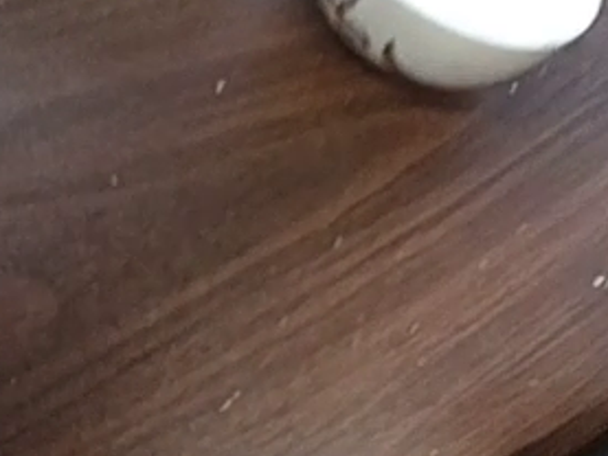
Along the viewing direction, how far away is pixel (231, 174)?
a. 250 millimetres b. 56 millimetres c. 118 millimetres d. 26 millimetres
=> a
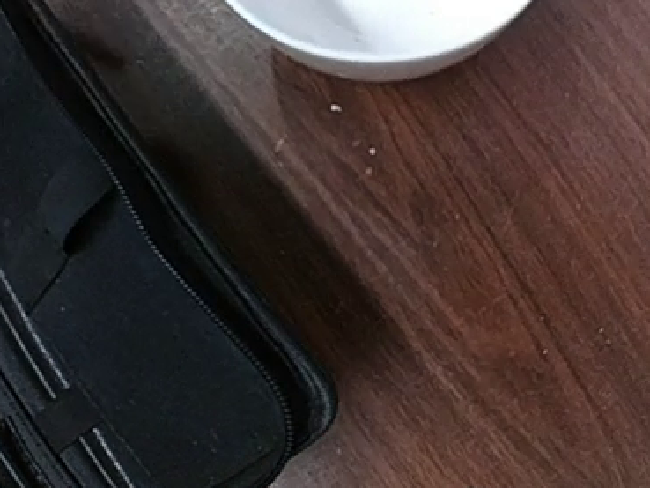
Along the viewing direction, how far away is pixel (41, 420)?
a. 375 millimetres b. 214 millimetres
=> b
